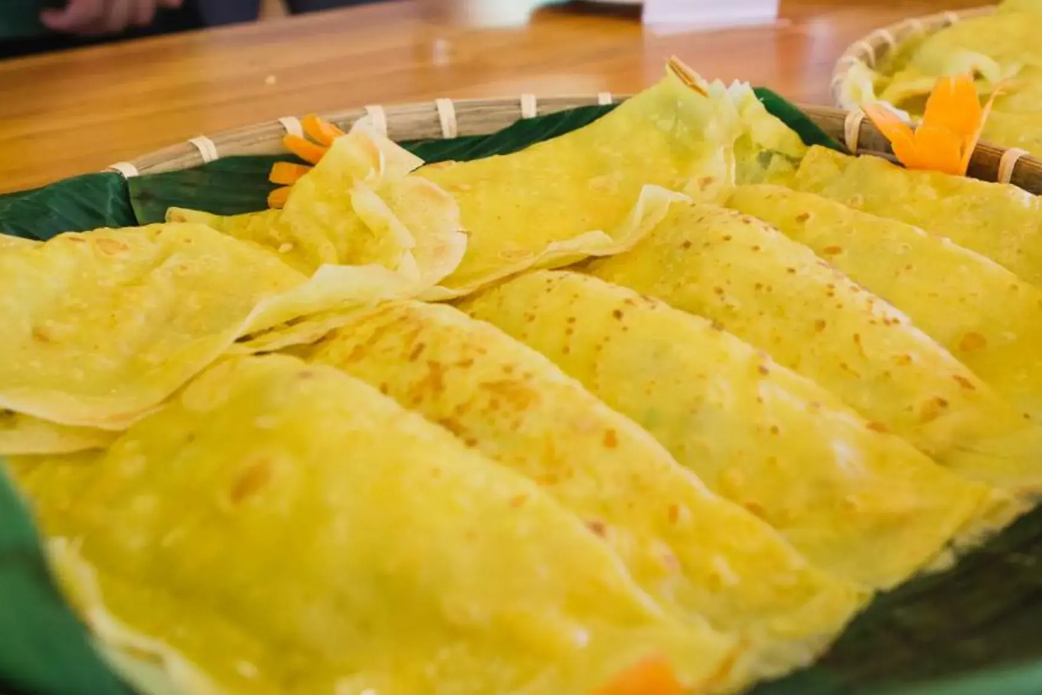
(1) What's the depth of the yellow crepe at (347,578) in this frame?
[A] 19.3 inches [B] 12.7 inches
Solution: [B] 12.7 inches
(2) Quick one: depth of the folded crepe at (122,299)?
[A] 25.9 inches [B] 16.6 inches [C] 10.6 inches
Solution: [B] 16.6 inches
(3) which one closer to camera, the spot at pixel (215,263) or the spot at pixel (432,543)?
[A] the spot at pixel (432,543) [B] the spot at pixel (215,263)
Solution: [A] the spot at pixel (432,543)
(4) Need depth of the spot at pixel (546,532) from the camera.
[A] 13.0 inches [B] 84.3 inches [C] 45.2 inches [D] 24.2 inches
Solution: [A] 13.0 inches
